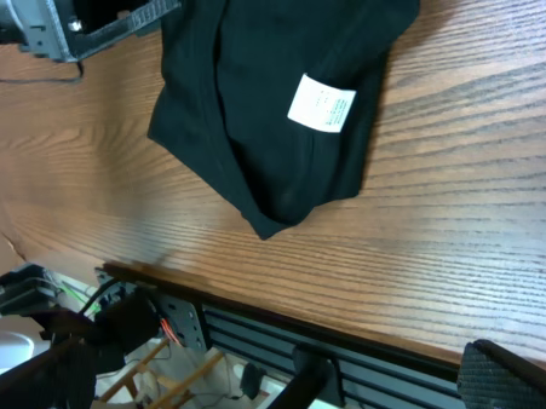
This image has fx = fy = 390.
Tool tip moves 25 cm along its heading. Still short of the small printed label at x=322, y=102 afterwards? no
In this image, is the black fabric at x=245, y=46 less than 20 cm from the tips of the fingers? no
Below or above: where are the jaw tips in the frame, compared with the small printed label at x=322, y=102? below
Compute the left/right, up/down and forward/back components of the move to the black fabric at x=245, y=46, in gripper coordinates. left: 25 mm / up: 65 mm / forward: 238 mm
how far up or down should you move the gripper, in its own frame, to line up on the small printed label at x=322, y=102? up: 34 mm
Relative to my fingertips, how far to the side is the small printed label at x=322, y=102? right: 27 mm
